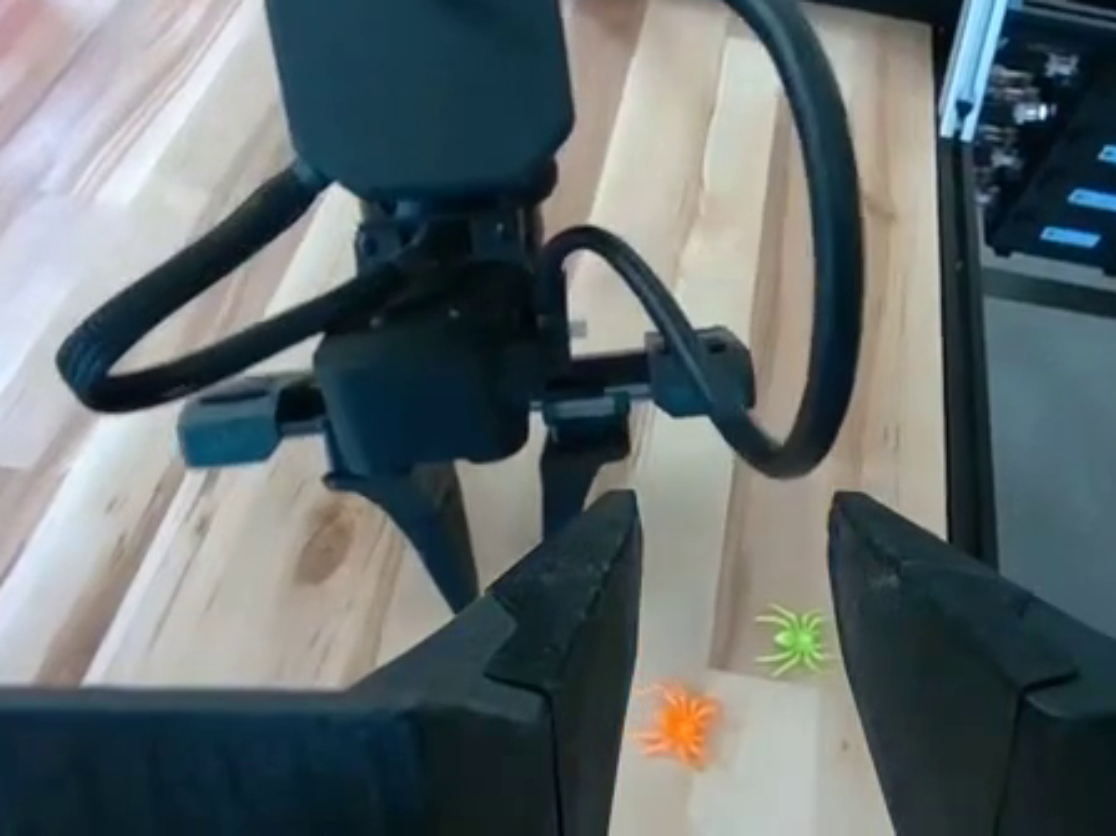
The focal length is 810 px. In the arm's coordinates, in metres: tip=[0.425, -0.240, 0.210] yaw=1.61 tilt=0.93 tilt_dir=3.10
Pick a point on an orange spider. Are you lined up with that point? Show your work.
Orange spider: at (682, 719)
Going straight down, the gripper lands at: (634, 774)
Gap right in the image: about 0.017 m
Gap up in the image: about 0.018 m
Image right, in the arm's axes = (cos(yaw), sin(yaw)) = (cos(1.61), sin(1.61)) = (-0.039, 0.999)
Image up, in the arm's axes = (-sin(yaw), cos(yaw)) = (-0.999, -0.039)
Move = gap right * image right + gap up * image up = 0.017 * (-0.039, 0.999) + 0.018 * (-0.999, -0.039) = (-0.019, 0.016) m
Target = tip + move = (0.425, -0.240) + (-0.019, 0.016) = (0.406, -0.224) m
Distance to move = sqrt((-0.019)^2 + 0.016^2) = 0.025 m
Lined up (within 0.02 m)? 0.025 >= 0.02, so no
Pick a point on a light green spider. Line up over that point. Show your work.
Light green spider: at (800, 650)
Going straight down, the gripper lands at: (634, 774)
Gap right in the image: about 0.063 m
Gap up in the image: about 0.045 m
Image right, in the arm's axes = (cos(yaw), sin(yaw)) = (cos(1.61), sin(1.61)) = (-0.039, 0.999)
Image up, in the arm's axes = (-sin(yaw), cos(yaw)) = (-0.999, -0.039)
Move = gap right * image right + gap up * image up = 0.063 * (-0.039, 0.999) + 0.045 * (-0.999, -0.039) = (-0.047, 0.061) m
Target = tip + move = (0.425, -0.240) + (-0.047, 0.061) = (0.378, -0.179) m
Distance to move = sqrt((-0.047)^2 + 0.061^2) = 0.077 m
Lined up before moving (within 0.02 m)? 0.077 >= 0.02, so no
